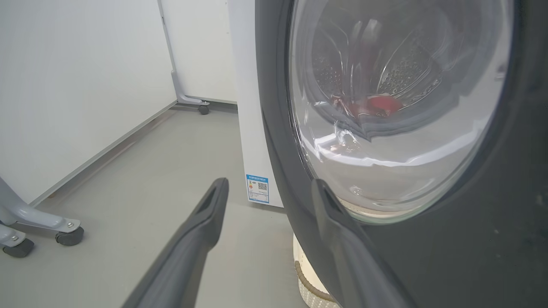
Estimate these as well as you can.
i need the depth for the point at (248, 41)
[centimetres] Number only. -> 35
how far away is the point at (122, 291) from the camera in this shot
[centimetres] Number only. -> 38
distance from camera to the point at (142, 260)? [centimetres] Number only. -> 43
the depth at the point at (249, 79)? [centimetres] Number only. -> 39
